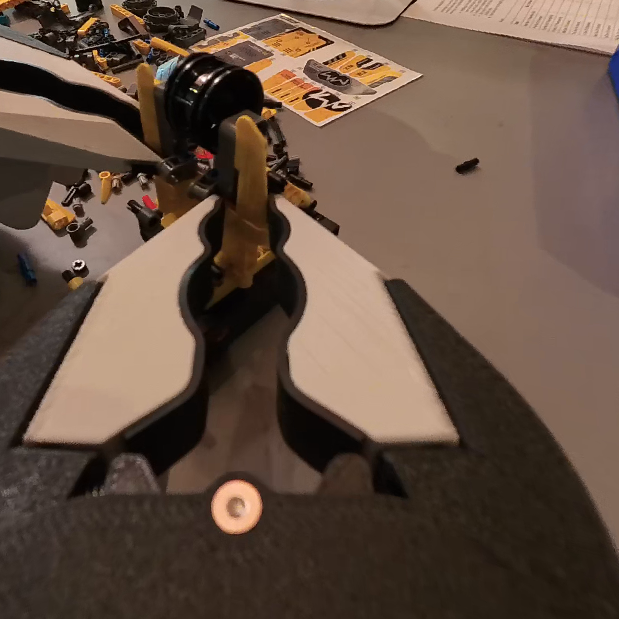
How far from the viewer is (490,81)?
0.363m

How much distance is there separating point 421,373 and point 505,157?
10.91 inches

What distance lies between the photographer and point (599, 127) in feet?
1.087

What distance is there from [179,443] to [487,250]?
22.2 cm

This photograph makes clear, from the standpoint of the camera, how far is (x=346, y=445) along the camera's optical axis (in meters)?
0.073

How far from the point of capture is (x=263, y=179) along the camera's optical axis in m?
0.130

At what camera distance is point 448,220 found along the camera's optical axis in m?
0.263

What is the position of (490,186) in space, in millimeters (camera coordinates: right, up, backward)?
(114, 82, -284)

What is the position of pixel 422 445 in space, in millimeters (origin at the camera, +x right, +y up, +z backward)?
(16, -19, -71)

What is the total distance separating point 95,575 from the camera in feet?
0.159

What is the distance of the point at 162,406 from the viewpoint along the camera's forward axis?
68 millimetres

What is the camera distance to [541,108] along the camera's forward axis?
34.3cm

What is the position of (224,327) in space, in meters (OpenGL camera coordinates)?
(-0.037, -0.006, -0.176)

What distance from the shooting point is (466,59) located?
384mm
